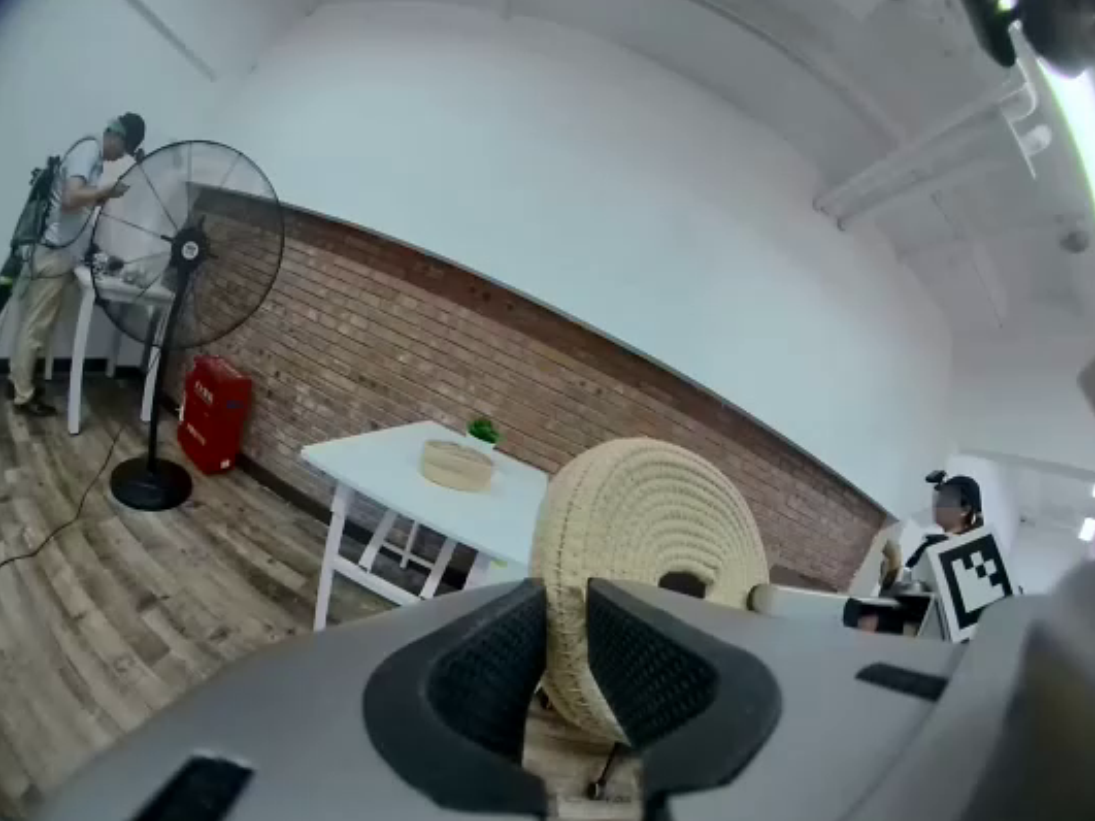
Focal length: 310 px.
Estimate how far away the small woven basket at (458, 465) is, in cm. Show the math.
Physical size ≈ 18.9 cm
Opposite edges: (421, 458), (489, 475)
Size in the image = sqrt((489 - 421)^2 + (475 - 458)^2) = 70 px
Depth = focal length * physical size / size in the image = 310 * 18.9 / 70 = 83.7 cm
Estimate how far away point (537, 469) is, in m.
1.44
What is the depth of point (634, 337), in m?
1.29
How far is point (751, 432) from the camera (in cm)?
152.3
